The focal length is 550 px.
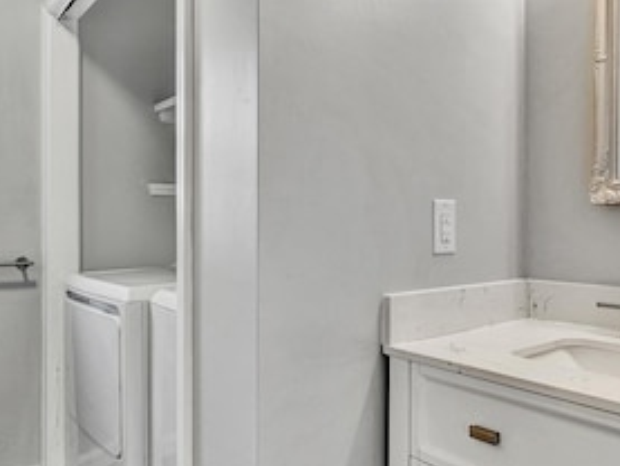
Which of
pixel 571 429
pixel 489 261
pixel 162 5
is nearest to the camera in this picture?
pixel 571 429

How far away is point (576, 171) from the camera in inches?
61.2

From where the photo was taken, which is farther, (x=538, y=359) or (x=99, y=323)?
(x=99, y=323)

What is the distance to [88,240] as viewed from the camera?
2.37m

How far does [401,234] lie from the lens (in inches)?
49.0

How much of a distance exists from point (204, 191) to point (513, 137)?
35.8 inches

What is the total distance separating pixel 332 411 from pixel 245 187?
1.60 ft

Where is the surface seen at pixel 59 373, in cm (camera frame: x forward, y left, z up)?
(228, 110, -61)

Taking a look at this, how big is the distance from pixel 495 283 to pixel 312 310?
637 mm

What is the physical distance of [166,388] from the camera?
1.57 meters

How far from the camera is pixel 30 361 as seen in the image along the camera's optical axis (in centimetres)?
227

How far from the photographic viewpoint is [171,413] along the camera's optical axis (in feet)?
5.08

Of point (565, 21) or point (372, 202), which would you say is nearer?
point (372, 202)

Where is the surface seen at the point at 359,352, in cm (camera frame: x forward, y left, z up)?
(117, -9, -25)

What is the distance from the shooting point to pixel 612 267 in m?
1.49

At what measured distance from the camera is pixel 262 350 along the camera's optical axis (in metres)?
1.01

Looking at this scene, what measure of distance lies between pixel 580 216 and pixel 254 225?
0.97 meters

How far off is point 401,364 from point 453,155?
52 centimetres

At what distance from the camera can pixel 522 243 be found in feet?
5.35

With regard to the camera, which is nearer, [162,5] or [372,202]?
[372,202]

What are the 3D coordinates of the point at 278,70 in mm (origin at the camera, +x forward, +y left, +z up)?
(1026, 65, 299)

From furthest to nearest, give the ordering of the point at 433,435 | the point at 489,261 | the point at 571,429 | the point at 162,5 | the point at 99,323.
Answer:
the point at 162,5
the point at 99,323
the point at 489,261
the point at 433,435
the point at 571,429

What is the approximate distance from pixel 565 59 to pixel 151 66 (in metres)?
1.75
